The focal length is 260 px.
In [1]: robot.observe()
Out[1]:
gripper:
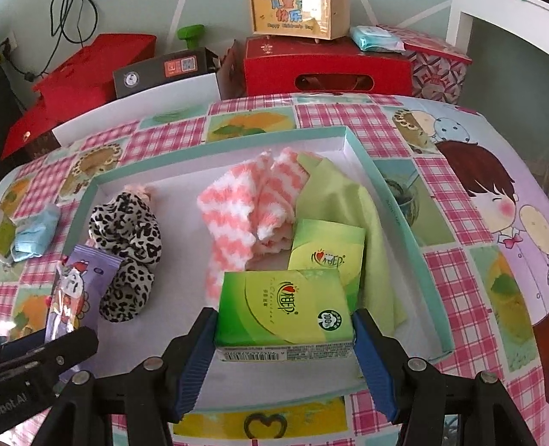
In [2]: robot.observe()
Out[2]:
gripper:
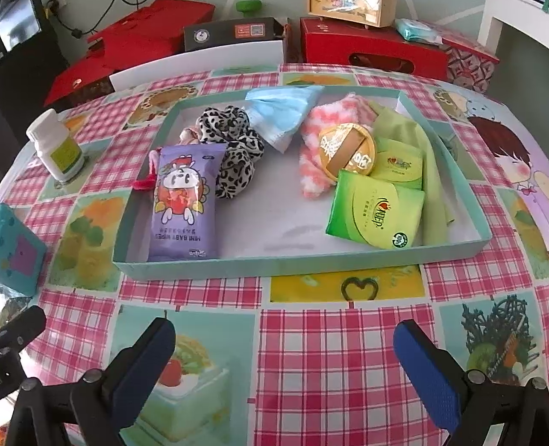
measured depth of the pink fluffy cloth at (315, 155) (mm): 229
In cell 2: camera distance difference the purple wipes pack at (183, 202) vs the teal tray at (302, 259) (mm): 25
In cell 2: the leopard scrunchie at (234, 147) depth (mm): 218
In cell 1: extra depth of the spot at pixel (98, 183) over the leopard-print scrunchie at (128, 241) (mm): 70
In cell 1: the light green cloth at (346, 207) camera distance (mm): 179
